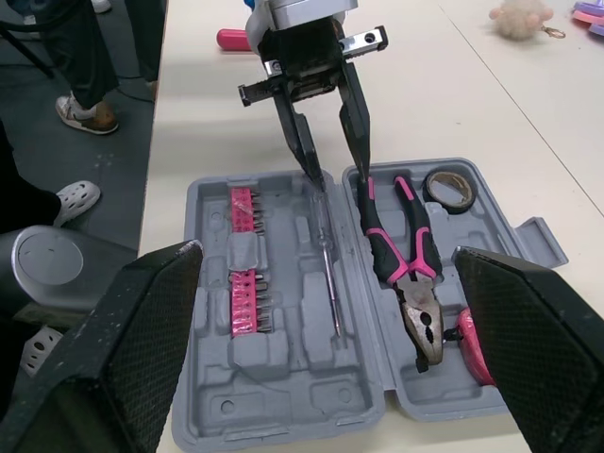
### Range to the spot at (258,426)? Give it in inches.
8.3 in

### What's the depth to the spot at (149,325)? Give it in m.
0.067 m

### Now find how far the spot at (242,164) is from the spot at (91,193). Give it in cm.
112.6 cm

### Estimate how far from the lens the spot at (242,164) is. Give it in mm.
341 mm

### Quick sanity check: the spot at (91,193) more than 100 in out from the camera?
no

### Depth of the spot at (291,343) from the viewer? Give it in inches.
9.3 in

